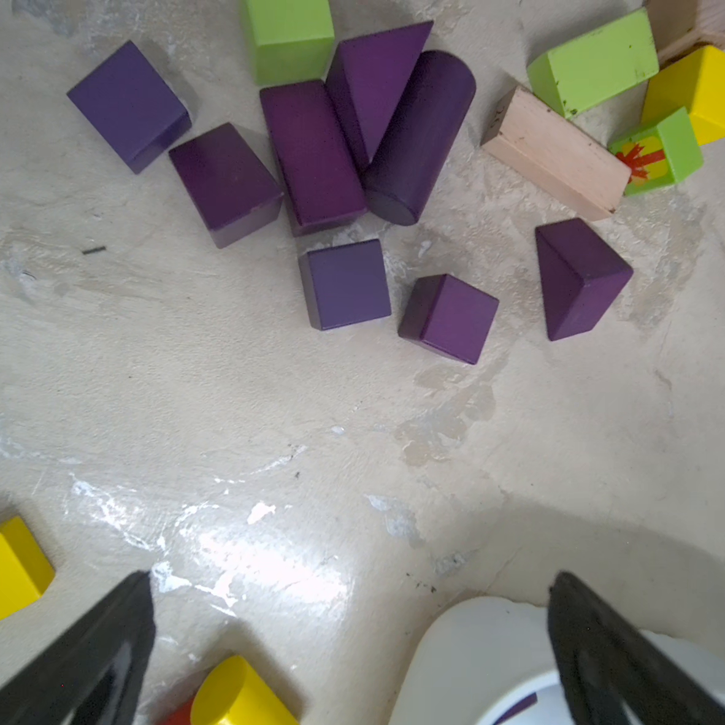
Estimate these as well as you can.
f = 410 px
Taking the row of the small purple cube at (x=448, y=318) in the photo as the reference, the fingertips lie below it.
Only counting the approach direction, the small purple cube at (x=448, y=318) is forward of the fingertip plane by 10.3 centimetres.
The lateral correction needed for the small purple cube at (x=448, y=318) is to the right.
